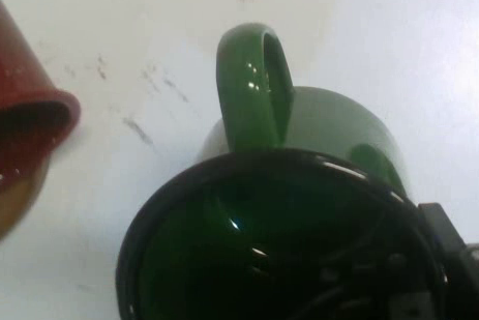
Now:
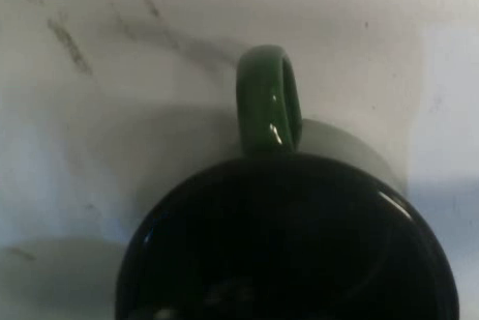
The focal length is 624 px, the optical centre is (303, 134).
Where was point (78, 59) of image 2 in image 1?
[144, 137]
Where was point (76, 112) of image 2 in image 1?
[147, 170]
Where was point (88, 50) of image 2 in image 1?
[149, 130]
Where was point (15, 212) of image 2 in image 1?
[117, 245]
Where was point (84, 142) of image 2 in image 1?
[155, 187]
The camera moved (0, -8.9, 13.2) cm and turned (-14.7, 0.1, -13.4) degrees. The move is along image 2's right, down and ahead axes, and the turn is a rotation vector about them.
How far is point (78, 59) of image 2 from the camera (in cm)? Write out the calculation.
In image 1: (144, 137)
Lens distortion: small
Corrected for the turn = (144, 137) rotated by (14.7, -0.1, 13.4) degrees = (159, -64)
Parallax in y = -64 - 59 = -123 px
Pixels from centre = -64 - 134 = -198 px
Depth = (focal length × move down - pixels from centre × move ahead) / parallax = (624 × (-8.9) - (-198) × 13.2) / (-123) = (-5553.6 - (-2613.6)) / (-123) = -2940 / (-123) = 23.9 cm
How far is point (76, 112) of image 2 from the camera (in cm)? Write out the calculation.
In image 1: (147, 170)
Lens distortion: small
Corrected for the turn = (147, 170) rotated by (14.7, -0.1, 13.4) degrees = (157, -29)
Parallax in y = -29 - 112 = -141 px
Pixels from centre = -29 - 134 = -163 px
Depth = (focal length × move down - pixels from centre × move ahead) / parallax = (624 × (-8.9) - (-163) × 13.2) / (-141) = (-5553.6 - (-2151.6)) / (-141) = -3402 / (-141) = 24.1 cm
